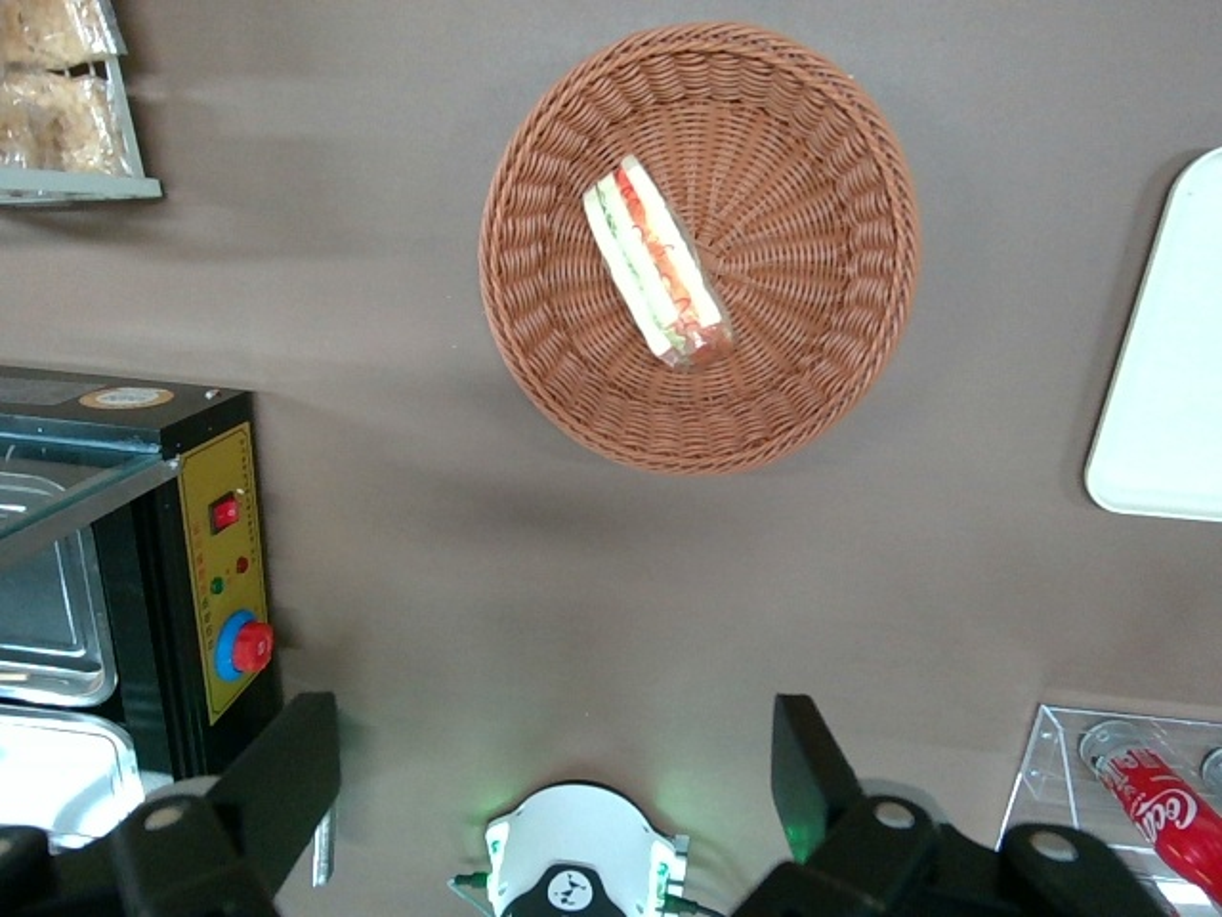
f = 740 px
(1) I'm about to grab the sandwich located at (653, 264). How wide is it?
Solution: About 5.2 centimetres.
(2) Figure out whether the sandwich located at (653, 264) or the tray located at (1169, 365) is nearer the camera.
Solution: The sandwich.
(3) Along the viewing direction, how far away is the basket located at (802, 230)?
Solution: About 52.3 centimetres.
